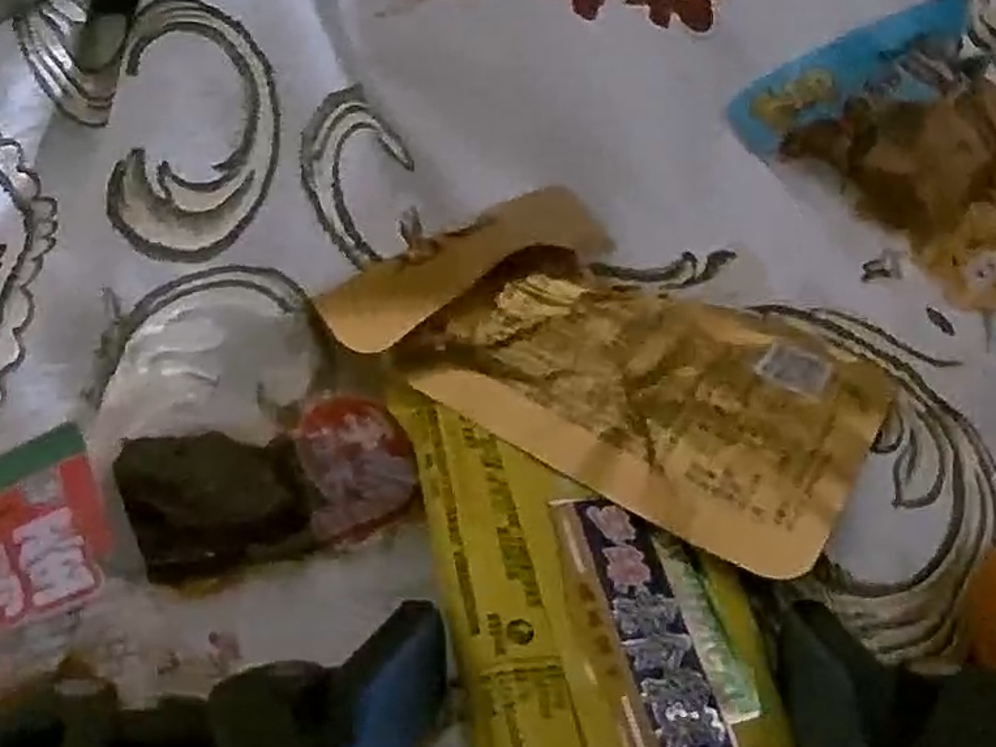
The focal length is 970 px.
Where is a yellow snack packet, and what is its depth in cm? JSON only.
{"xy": [724, 425], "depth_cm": 17.4}
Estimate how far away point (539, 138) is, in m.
0.213
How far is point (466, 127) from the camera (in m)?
0.209
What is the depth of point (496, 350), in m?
0.182
